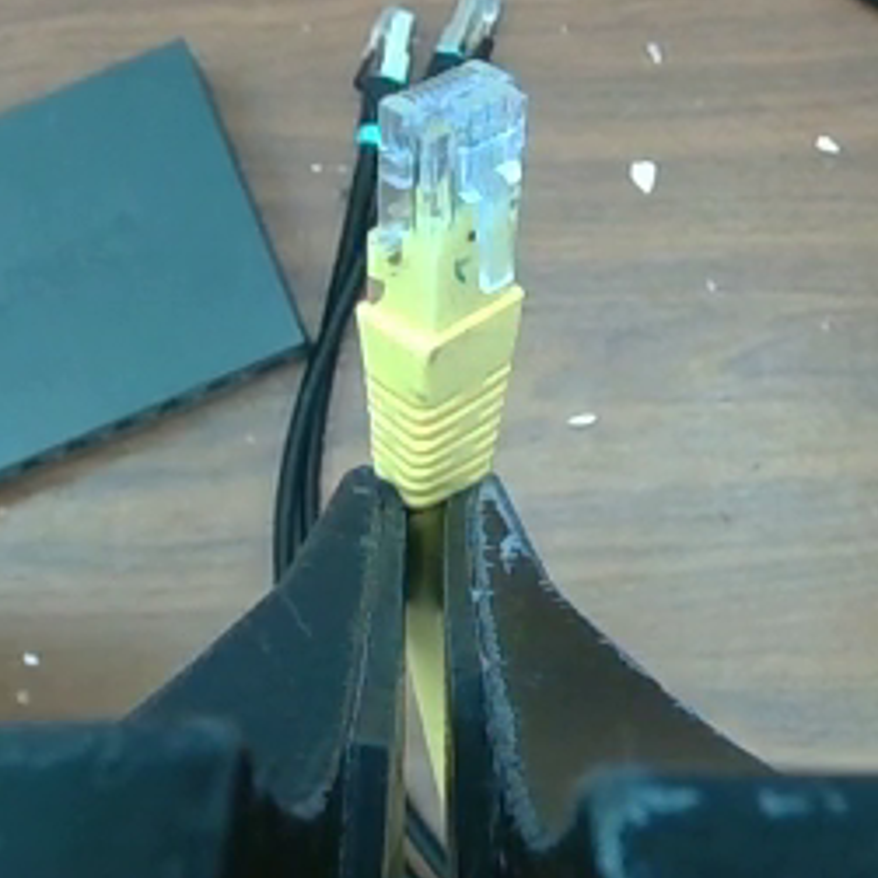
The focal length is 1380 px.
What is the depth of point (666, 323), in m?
0.411
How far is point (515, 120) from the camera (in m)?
0.113
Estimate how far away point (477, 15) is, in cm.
42.4
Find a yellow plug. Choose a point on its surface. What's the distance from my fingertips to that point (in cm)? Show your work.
Where the fingertips would meet: pixel (424, 488), depth ≈ 14.9 cm
Yellow plug: pixel (435, 320), depth ≈ 11.8 cm
Forward = object depth − fingertip depth = 11.8 − 14.9 = -3.1 cm
Right of the fingertips ≈ 0.1 cm
Down from the fingertips ≈ -1.8 cm
Total distance = √(forward² + right² + down²) = √((-3.1)² + 0.1² + (-1.8)²) = 3.6 cm
